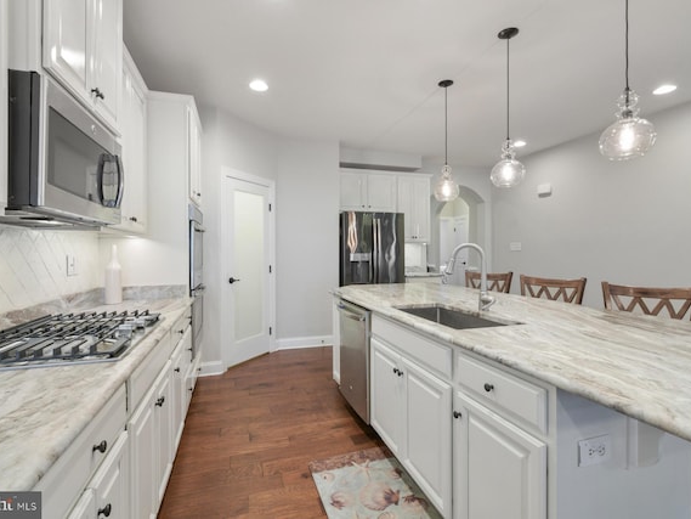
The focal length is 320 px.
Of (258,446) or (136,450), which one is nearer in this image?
(136,450)

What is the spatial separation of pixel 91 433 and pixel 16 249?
1.23m

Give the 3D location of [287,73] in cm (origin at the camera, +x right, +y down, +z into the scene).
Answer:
(-50, -159, 273)

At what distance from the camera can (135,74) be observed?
2.07 meters

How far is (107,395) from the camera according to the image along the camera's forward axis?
0.83m

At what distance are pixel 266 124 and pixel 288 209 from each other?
105 cm

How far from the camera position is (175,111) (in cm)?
247

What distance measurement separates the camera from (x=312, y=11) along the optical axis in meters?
2.01

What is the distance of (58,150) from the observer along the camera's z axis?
3.53 feet

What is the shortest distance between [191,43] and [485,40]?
7.04ft

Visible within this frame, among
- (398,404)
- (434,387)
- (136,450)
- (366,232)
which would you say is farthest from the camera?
(366,232)

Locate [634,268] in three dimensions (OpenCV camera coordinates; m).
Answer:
(3.46, 0.10, 3.79)

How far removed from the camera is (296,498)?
164cm

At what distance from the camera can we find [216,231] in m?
3.34

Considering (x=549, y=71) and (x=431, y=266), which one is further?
(x=431, y=266)

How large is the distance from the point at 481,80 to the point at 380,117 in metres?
1.14

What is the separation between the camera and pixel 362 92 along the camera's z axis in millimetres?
3072

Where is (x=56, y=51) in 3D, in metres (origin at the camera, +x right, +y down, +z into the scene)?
(-0.96, -0.69, 1.06)

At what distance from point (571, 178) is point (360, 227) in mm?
3103

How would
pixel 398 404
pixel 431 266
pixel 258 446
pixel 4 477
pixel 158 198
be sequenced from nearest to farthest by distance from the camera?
1. pixel 4 477
2. pixel 398 404
3. pixel 258 446
4. pixel 158 198
5. pixel 431 266

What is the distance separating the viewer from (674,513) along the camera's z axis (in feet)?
3.26

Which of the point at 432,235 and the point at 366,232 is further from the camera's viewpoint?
the point at 432,235

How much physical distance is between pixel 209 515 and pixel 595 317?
6.92 ft
